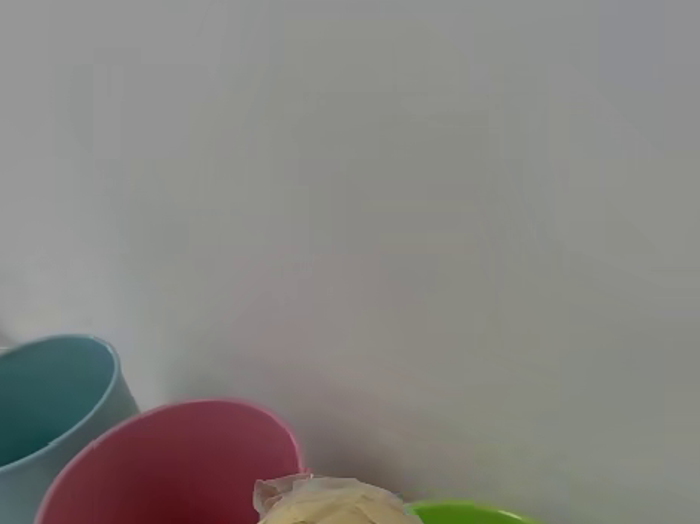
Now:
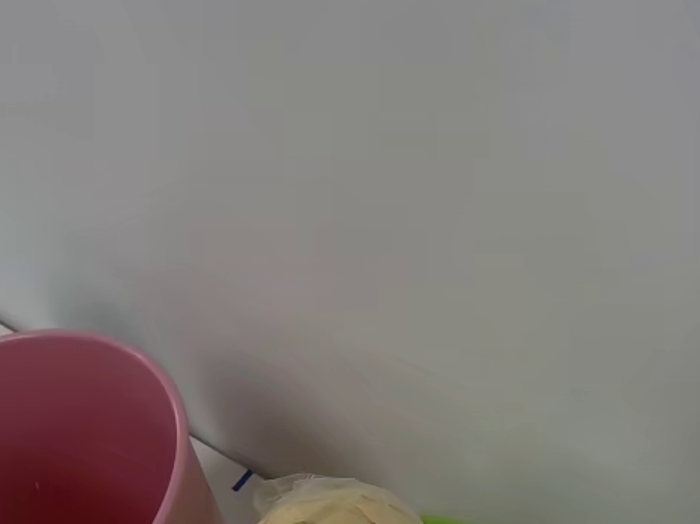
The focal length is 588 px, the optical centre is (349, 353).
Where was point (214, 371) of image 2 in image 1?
[302, 433]
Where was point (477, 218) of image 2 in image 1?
[490, 313]
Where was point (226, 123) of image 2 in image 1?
[320, 256]
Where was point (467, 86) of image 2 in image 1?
[476, 235]
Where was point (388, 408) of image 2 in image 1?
[438, 452]
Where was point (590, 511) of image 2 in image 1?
[594, 522]
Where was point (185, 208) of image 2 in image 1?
[286, 311]
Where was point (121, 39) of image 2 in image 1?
[249, 205]
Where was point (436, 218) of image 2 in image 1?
[463, 314]
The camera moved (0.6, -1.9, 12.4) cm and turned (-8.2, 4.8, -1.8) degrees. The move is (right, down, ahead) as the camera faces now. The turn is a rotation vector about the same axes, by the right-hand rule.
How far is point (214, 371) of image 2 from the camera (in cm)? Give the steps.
Same point in image 1: (302, 433)
Lens distortion: small
Corrected for the turn = (302, 433) rotated by (8.2, -4.8, 1.8) degrees = (251, 346)
Disparity in x = 251 - 214 = 37 px
Pixels from centre = 251 - 349 = -98 px
Depth = (focal length * move right - pixels from centre * move ahead) / disparity = (588 * 0.6 - (-98) * 12.4) / 37 = (352.8 - (-1215.2)) / 37 = 1568 / 37 = 42.4 cm
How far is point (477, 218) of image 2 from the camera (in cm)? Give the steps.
Same point in image 1: (490, 313)
Lens distortion: small
Corrected for the turn = (490, 313) rotated by (8.2, -4.8, 1.8) degrees = (443, 232)
Disparity in x = 443 - 477 = -34 px
Pixels from centre = 443 - 349 = 94 px
Depth = (focal length * move right - pixels from centre * move ahead) / disparity = (588 * 0.6 - 94 * 12.4) / (-34) = (352.8 - 1165.6) / (-34) = -812.8 / (-34) = 23.9 cm
